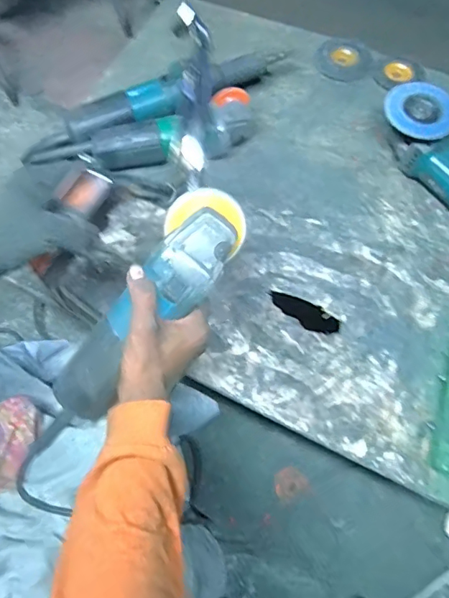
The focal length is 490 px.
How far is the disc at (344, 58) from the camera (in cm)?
84.2
